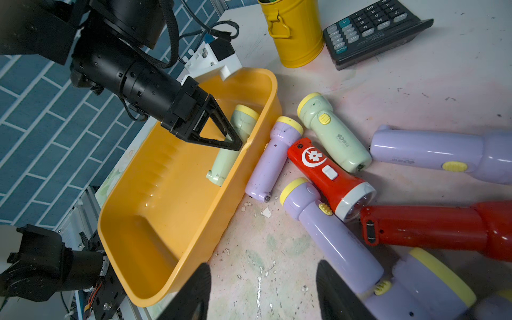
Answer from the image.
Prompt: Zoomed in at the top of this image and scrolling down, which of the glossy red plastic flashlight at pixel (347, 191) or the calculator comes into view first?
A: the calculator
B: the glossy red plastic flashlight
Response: A

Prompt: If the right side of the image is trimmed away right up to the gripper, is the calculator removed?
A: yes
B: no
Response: A

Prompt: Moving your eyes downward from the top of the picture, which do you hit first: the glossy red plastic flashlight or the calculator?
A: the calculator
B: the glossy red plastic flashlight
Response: A

